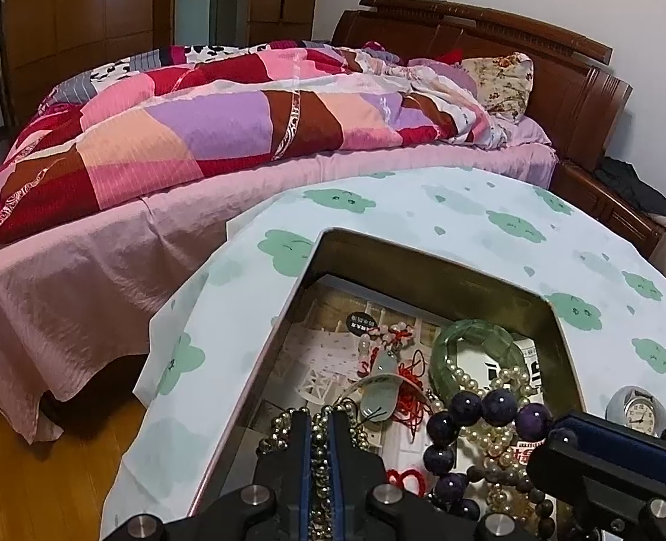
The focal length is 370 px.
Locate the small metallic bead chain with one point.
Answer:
(321, 478)

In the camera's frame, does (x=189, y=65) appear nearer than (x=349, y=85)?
Yes

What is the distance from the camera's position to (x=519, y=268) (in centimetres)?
30.1

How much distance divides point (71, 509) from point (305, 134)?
99.8 cm

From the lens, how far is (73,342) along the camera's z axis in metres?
0.576

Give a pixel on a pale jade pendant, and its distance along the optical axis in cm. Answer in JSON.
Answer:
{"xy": [383, 392], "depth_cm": 16.8}

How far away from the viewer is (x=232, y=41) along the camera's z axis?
2.738m

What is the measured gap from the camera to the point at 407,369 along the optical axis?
0.186m

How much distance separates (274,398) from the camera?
0.530 feet

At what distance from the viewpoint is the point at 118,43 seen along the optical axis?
82.66 inches

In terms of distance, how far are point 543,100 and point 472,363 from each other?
1.668m

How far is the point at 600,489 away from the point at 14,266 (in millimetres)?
739

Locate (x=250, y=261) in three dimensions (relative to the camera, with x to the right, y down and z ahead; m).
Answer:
(-0.056, -0.007, 0.244)

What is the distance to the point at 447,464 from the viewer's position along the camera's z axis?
12.9cm

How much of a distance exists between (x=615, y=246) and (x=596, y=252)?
0.202ft

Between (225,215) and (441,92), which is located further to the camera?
(441,92)

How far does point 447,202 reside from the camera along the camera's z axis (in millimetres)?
369

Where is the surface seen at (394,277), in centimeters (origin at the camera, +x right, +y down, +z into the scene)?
(3.8, 0.4, 22.1)

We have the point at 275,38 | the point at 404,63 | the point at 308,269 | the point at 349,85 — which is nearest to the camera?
the point at 308,269
